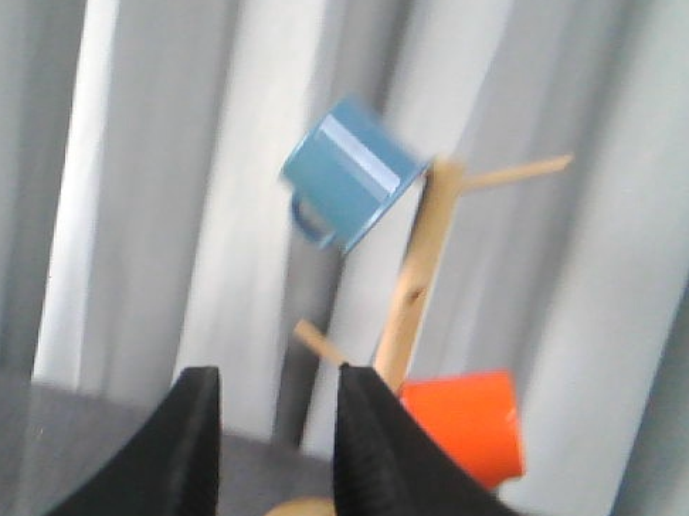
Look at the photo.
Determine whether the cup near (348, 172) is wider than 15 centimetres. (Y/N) N.
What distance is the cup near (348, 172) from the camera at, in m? The camera is 0.423 metres from the cup near (348, 172).
